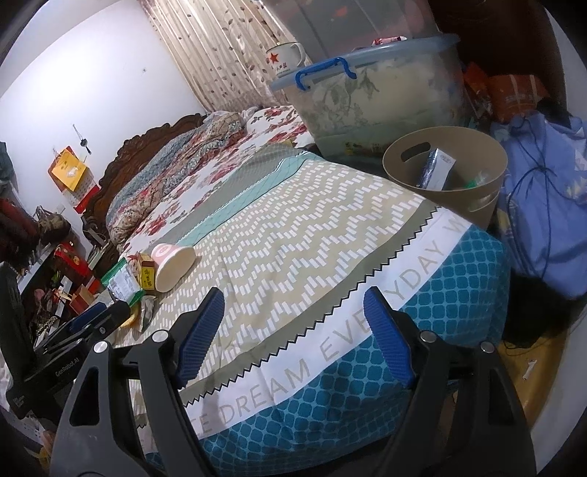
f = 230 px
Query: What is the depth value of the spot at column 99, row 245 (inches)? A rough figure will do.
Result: About 66 in from the camera.
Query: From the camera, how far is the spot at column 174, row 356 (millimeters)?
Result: Its depth is about 65 mm.
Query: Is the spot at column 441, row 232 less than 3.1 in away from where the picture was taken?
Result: nope
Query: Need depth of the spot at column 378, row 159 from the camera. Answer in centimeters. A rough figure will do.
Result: Maybe 52 cm.
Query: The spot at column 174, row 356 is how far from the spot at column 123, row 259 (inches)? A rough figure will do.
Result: Roughly 14 in.
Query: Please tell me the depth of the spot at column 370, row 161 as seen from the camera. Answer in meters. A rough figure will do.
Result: It's 0.55 m away.
